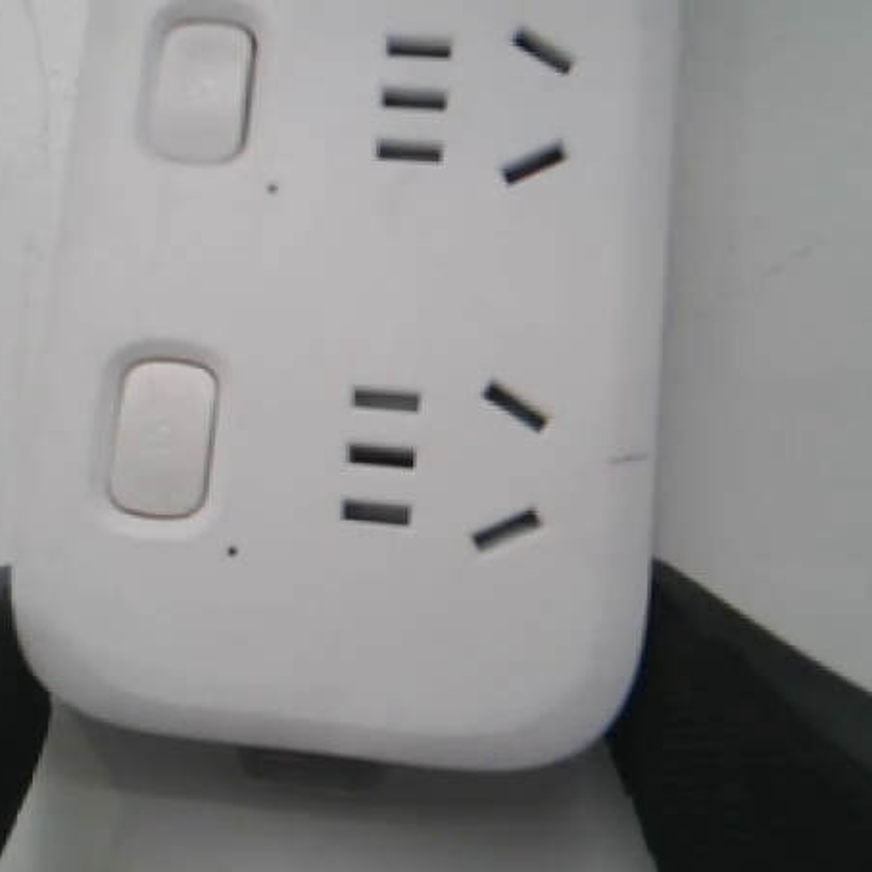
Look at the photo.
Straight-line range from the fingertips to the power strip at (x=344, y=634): 2.7 cm.
